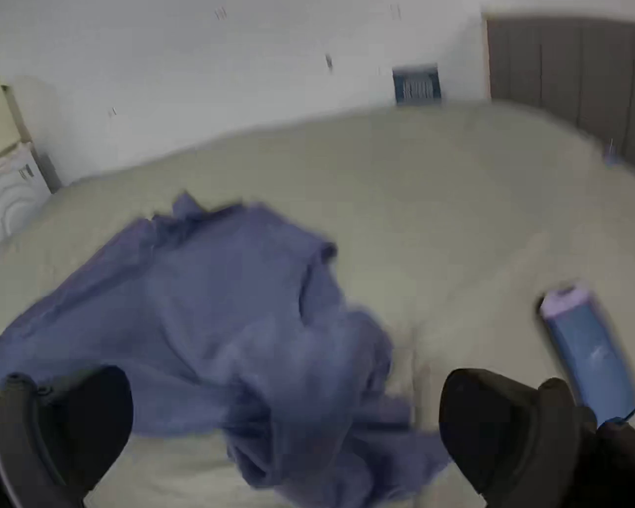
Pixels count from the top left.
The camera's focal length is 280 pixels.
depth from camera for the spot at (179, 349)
Approximately 263 mm.

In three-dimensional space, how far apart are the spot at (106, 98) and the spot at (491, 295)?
Approximately 1460 mm.

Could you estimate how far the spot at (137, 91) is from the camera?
Approximately 871 mm.

